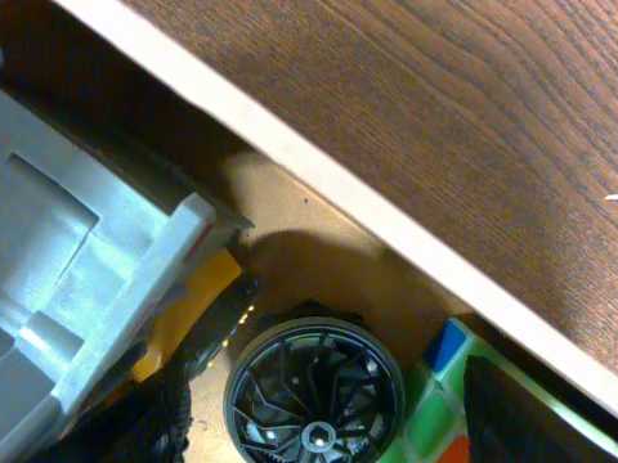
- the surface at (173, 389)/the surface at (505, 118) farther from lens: surface at (505, 118)
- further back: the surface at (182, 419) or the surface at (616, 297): surface at (616, 297)
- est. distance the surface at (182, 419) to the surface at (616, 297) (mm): 151
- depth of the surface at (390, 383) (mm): 124
